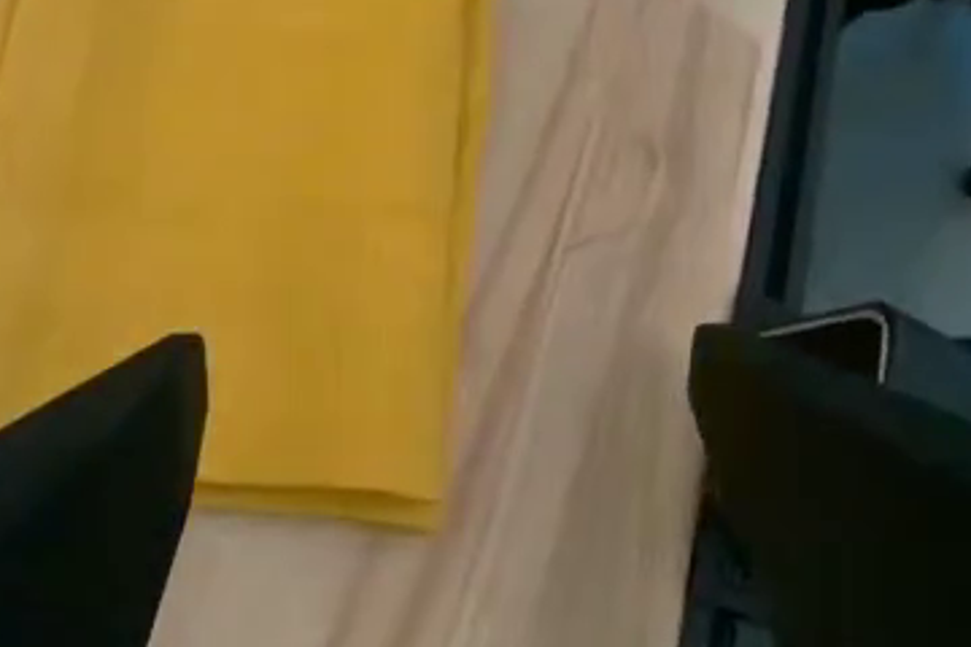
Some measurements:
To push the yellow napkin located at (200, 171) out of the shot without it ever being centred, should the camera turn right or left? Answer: right
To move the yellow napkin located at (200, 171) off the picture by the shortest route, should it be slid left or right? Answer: left
